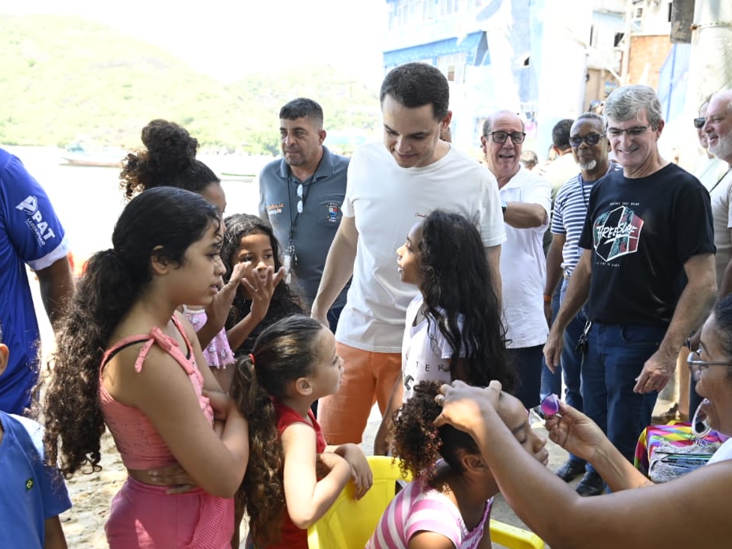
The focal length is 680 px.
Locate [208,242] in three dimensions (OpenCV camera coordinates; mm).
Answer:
(-403, -81, 1773)

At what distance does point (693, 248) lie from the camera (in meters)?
2.83

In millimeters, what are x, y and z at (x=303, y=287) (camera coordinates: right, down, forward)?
(-355, 78, 3916)

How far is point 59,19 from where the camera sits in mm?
61427

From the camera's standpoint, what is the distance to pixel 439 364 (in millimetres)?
2245

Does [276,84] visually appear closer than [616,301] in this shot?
No

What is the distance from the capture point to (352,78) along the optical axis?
204ft

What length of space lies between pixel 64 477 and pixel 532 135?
67.3ft

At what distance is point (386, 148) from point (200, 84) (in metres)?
54.9

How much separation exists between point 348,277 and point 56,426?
1713mm

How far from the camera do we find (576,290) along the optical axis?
3456mm

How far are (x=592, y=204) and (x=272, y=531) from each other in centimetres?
225

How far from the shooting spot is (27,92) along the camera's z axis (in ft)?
151

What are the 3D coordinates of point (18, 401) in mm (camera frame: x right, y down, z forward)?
(-1044, 383, 2081)

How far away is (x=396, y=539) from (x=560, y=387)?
2.98 metres

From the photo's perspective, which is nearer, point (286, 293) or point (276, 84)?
point (286, 293)

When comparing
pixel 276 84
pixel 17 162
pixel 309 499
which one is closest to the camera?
pixel 309 499

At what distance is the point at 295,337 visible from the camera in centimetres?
197

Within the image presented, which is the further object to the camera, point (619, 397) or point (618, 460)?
point (619, 397)

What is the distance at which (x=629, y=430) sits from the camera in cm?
302

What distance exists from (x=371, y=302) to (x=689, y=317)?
131cm

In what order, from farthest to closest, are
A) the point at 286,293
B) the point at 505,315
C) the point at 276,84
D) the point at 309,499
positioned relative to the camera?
the point at 276,84
the point at 505,315
the point at 286,293
the point at 309,499

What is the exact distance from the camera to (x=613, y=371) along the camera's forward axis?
307 centimetres
